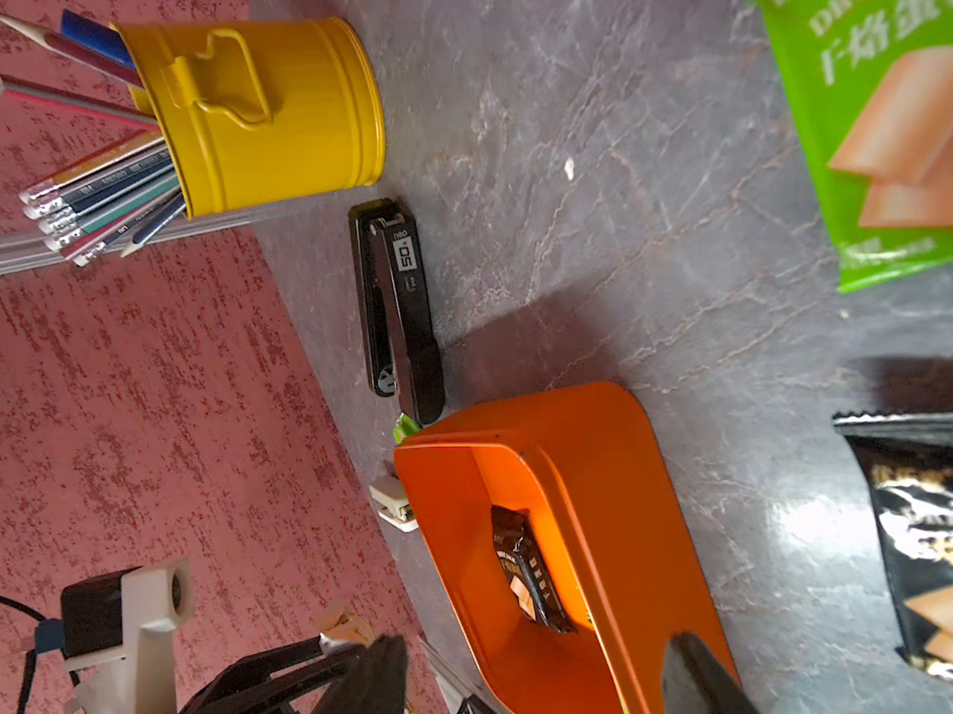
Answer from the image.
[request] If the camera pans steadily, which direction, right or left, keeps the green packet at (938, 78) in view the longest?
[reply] right
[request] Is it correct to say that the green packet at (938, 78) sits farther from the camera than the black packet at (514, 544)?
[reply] no
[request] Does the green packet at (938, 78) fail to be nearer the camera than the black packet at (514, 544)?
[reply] no
